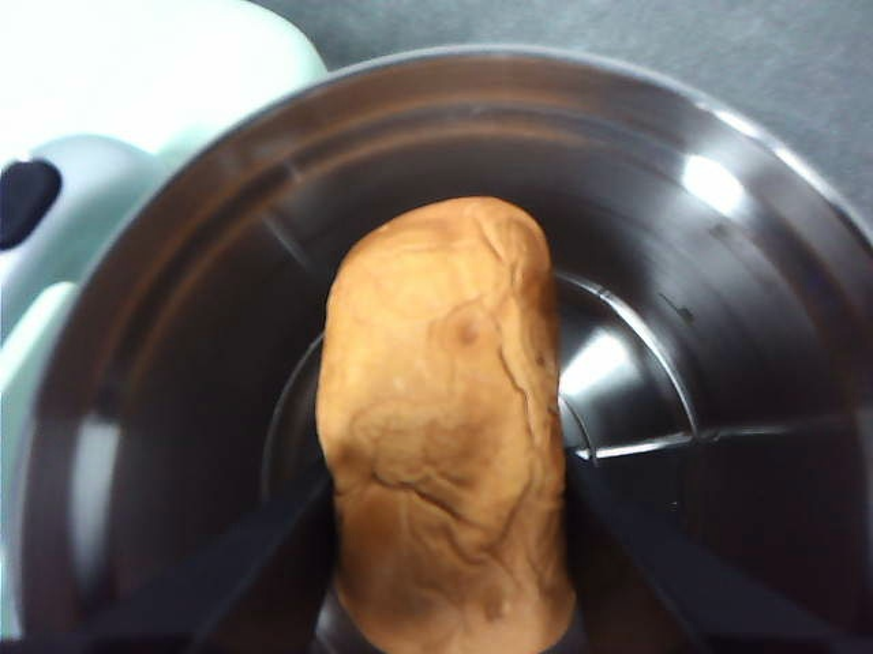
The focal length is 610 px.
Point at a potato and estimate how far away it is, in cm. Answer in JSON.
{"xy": [444, 424], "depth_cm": 10.6}
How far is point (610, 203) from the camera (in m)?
0.137
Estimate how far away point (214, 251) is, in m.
0.133
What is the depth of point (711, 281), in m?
0.136
